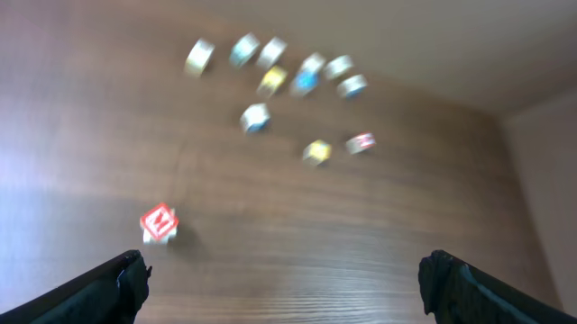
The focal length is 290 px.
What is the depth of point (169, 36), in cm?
53.2
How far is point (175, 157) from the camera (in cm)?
45.6
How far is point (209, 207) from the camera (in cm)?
45.1
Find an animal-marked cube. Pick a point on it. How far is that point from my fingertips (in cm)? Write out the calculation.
Where the fingertips would meet: pixel (285, 266), depth ≈ 9.5 cm
Animal-marked cube: pixel (361, 142), depth ≈ 59.8 cm
Ahead = object depth - fingertip depth = 59.8 - 9.5 = 50.3 cm
Right of the fingertips ≈ 15.0 cm
Down from the fingertips ≈ -7.5 cm
Total distance = sqrt(ahead^2 + right^2 + down^2) = sqrt(50.3^2 + 15.0^2 + (-7.5)^2) = 53.0 cm
